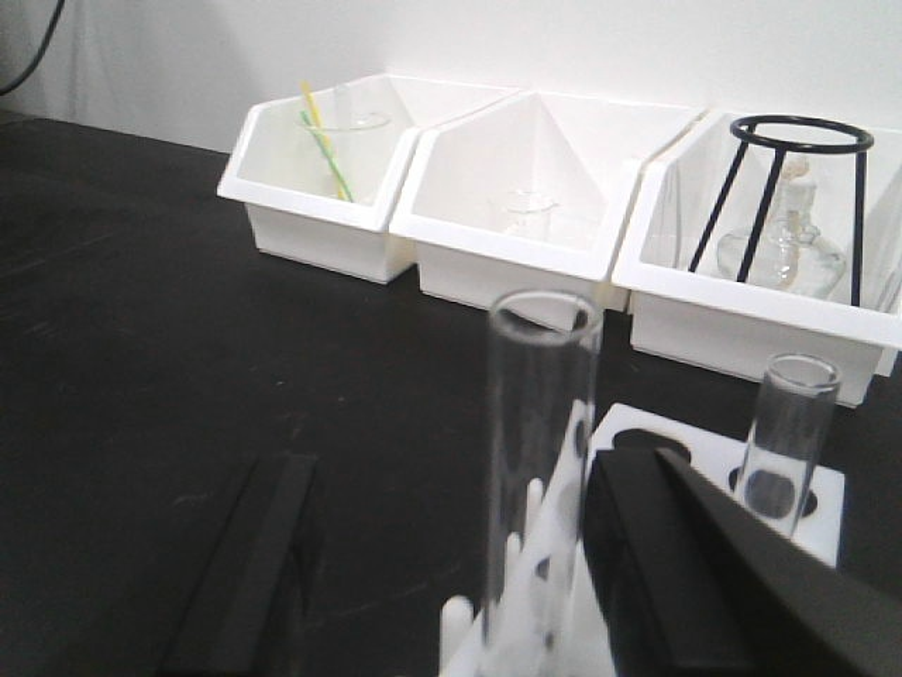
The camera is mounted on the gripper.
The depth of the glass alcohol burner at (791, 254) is 45.4 centimetres.
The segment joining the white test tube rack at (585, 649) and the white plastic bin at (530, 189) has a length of 53.0 centimetres.
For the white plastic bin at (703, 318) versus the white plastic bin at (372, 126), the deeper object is the white plastic bin at (372, 126).
